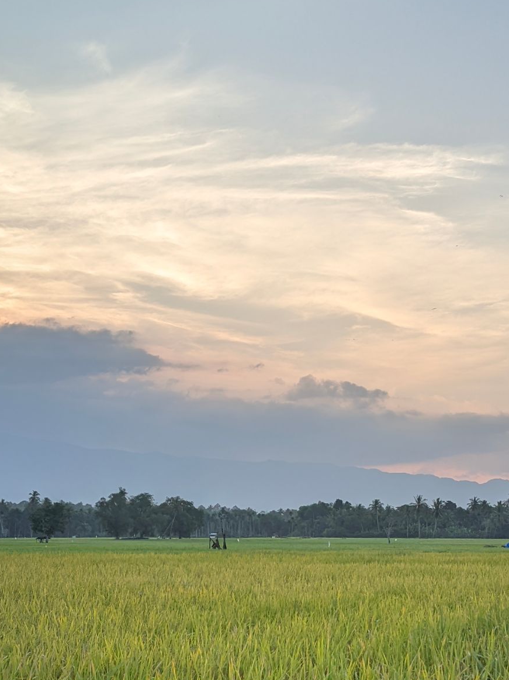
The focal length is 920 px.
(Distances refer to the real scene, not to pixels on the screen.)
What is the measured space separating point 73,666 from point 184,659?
1.14 m

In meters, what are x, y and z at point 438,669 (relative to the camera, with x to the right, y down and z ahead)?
(1.73, 3.12, 8.18)

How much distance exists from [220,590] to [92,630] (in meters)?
6.83

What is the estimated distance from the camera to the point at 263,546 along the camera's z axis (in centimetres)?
6395

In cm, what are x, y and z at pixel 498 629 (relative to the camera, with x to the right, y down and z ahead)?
(332, 396, 1185)

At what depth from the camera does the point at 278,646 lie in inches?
383

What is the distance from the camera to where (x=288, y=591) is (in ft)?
59.5

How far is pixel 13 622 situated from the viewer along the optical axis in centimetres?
1247

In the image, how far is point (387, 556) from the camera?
4153 centimetres

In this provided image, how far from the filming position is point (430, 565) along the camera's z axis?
30.6 m

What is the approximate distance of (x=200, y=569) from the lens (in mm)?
26120

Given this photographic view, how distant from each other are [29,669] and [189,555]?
32.0m

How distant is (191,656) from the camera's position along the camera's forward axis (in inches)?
354

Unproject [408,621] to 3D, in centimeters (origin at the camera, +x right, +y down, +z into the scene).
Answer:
(214, 396, 1227)

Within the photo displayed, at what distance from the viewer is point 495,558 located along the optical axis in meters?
37.2
